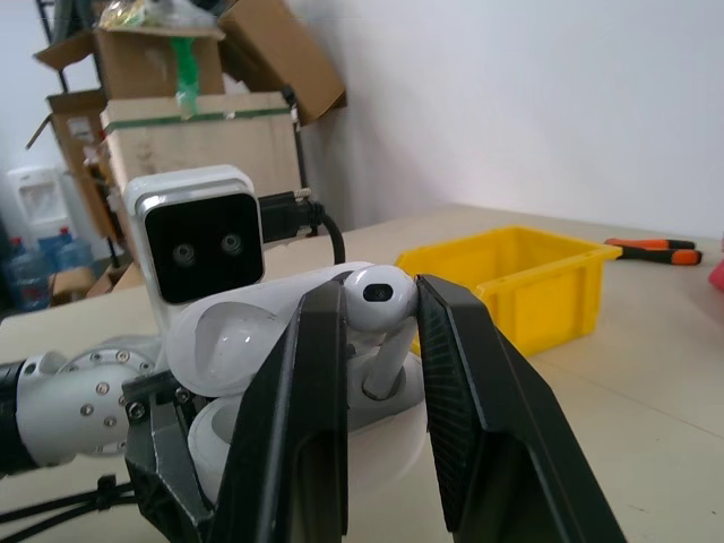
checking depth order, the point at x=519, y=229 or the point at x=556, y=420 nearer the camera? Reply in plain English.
Between the point at x=519, y=229 and the point at x=556, y=420, the one closer to the camera is the point at x=556, y=420.

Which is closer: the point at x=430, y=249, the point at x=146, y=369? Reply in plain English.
Between the point at x=430, y=249 and the point at x=146, y=369, the lens is nearest to the point at x=146, y=369.

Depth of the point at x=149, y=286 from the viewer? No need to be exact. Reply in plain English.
The camera sees the point at x=149, y=286 at a depth of 169 mm.

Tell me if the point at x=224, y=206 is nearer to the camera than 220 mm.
Yes

